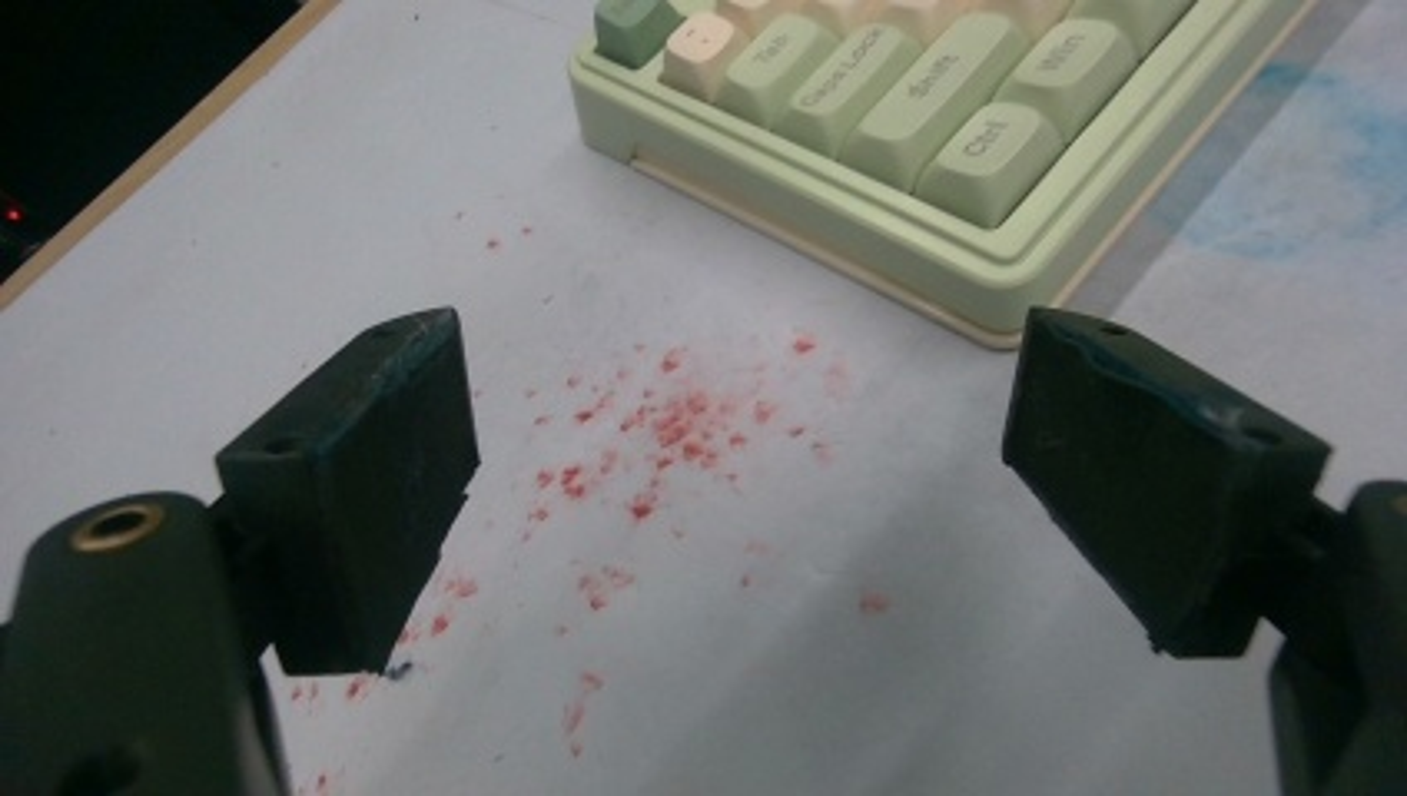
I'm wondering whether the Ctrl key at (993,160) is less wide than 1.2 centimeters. No
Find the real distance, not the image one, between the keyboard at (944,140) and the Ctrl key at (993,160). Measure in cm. About 1.4 centimeters
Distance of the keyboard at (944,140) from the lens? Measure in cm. About 13.9 centimeters
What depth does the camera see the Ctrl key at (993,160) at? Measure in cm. About 12.8 centimeters
